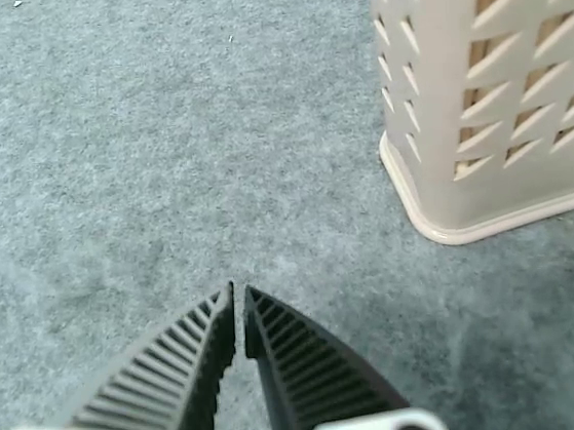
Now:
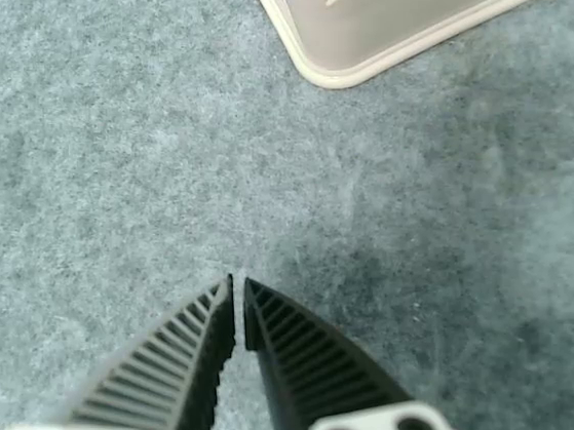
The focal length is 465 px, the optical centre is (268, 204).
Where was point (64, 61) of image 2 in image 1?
[207, 187]
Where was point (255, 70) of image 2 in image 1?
[373, 217]
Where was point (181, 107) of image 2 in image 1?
[303, 240]
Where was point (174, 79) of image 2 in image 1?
[299, 215]
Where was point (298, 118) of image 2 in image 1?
[409, 265]
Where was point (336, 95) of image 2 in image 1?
[446, 250]
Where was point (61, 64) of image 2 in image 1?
[204, 189]
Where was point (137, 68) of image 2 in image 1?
[268, 201]
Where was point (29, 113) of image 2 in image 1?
[171, 226]
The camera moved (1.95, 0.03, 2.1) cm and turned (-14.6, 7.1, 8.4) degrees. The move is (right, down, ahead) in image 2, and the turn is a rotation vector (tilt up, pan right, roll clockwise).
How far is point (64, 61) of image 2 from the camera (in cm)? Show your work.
Same point in image 1: (207, 187)
Lens distortion: small
Without the rotation = (207, 187) rotated by (14.6, -7.1, -8.4) degrees = (132, 77)
Parallax in x = 132 - 64 = 68 px
Pixels from centre = 132 - 268 = -136 px
Depth = (focal length * move right - pixels from centre * move ahead) / parallax = (465 * 1.95 - (-136) * 2.1) / 68 = (906.75 - (-285.6)) / 68 = 1192.35 / 68 = 17.5 cm
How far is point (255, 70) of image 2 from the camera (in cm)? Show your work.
Same point in image 1: (373, 217)
Lens distortion: small
Without the rotation = (373, 217) rotated by (14.6, -7.1, -8.4) degrees = (308, 86)
Parallax in x = 308 - 255 = 53 px
Pixels from centre = 308 - 268 = 40 px
Depth = (focal length * move right - pixels from centre * move ahead) / parallax = (465 * 1.95 - 40 * 2.1) / 53 = (906.75 - 84) / 53 = 822.75 / 53 = 15.5 cm
